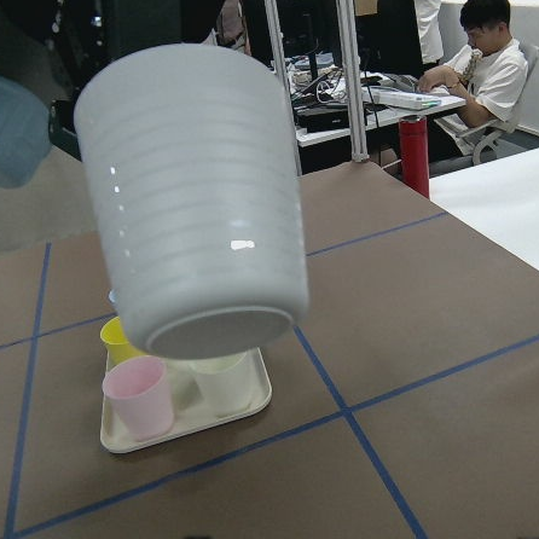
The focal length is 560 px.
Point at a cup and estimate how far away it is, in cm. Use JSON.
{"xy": [137, 388], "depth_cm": 71.1}
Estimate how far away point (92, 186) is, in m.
0.182
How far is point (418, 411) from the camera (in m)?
0.677
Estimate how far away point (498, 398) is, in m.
0.679
